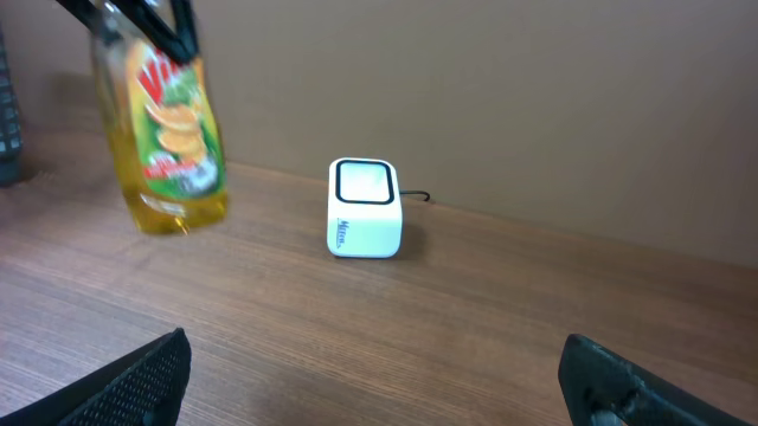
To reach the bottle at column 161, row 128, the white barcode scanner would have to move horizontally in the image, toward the left.
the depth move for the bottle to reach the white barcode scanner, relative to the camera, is farther
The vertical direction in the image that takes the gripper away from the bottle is down.
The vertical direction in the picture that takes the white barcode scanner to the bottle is up.
